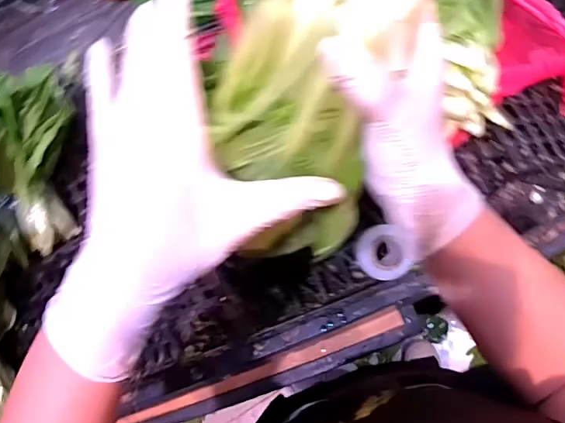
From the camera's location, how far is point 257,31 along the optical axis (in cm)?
21.4

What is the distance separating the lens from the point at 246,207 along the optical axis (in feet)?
0.754

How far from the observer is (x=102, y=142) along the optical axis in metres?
0.248

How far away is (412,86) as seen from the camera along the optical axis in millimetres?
231

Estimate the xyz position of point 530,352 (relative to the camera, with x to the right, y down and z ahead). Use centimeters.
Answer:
(15.3, 9.0, 26.2)

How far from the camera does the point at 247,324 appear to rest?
57.0 centimetres

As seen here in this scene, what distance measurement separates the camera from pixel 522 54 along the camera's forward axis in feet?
1.855

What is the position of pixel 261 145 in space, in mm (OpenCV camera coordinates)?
(-11, -33, 241)

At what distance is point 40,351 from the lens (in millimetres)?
231

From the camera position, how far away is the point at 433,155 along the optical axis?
0.251m

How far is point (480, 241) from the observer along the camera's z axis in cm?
25.9
